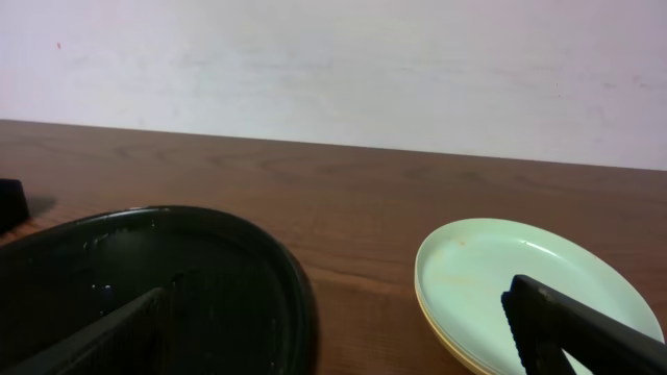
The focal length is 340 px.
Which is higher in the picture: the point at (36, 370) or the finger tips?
The finger tips are higher in the picture.
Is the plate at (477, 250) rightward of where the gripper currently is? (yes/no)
yes
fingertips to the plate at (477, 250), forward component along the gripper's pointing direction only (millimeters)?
It's 216 mm.
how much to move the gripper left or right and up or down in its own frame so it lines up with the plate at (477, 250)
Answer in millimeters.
Move 150 mm right and 132 mm down.
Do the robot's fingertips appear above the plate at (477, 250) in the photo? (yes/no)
No.
